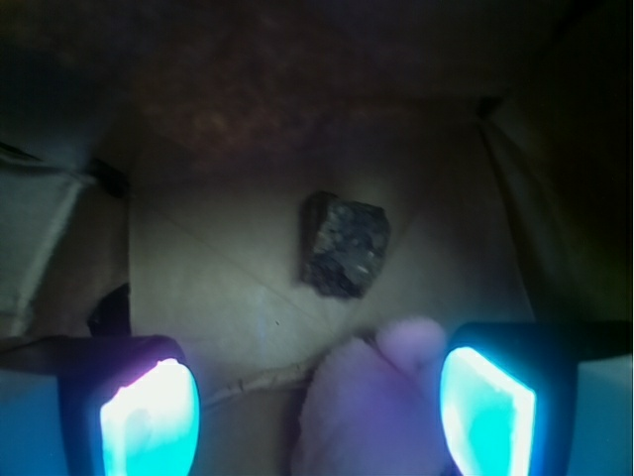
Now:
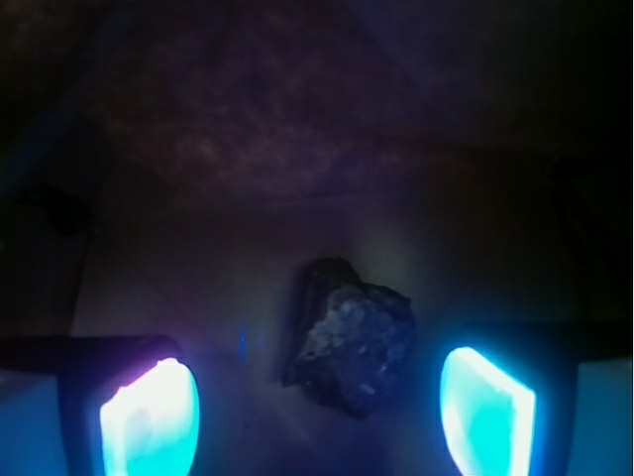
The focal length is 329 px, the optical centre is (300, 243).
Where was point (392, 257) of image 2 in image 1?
[367, 187]
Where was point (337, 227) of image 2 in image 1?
[323, 170]
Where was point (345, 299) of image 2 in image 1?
[339, 205]
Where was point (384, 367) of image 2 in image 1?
[372, 253]
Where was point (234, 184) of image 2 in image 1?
[241, 147]
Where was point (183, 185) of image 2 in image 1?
[202, 152]
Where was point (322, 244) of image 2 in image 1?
[314, 184]
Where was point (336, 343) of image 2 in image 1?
[338, 239]
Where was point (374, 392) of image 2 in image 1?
[368, 271]
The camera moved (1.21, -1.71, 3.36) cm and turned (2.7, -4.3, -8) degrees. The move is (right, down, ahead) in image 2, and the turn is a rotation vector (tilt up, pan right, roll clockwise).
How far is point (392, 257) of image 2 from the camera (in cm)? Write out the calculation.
Match in image 1: (367, 187)
Lens distortion: small
With the camera's turn undone = (367, 187) rotated by (-2.7, 4.3, 8) degrees = (399, 214)
Parallax in y = 214 - 257 = -43 px
Pixels from centre = 214 - 243 = -29 px
Depth = (focal length * move down - pixels from centre * move ahead) / parallax = (329 * (-1.71) - (-29) * 3.36) / (-43) = (-562.59 - (-97.44)) / (-43) = -465.15 / (-43) = 10.8 cm
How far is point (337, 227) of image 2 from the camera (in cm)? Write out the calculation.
Match in image 1: (323, 170)
Lens distortion: small
With the camera's turn undone = (323, 170) rotated by (-2.7, 4.3, 8) degrees = (356, 191)
Parallax in y = 191 - 227 = -36 px
Pixels from centre = 191 - 243 = -52 px
Depth = (focal length * move down - pixels from centre * move ahead) / parallax = (329 * (-1.71) - (-52) * 3.36) / (-36) = (-562.59 - (-174.72)) / (-36) = -387.87 / (-36) = 10.8 cm
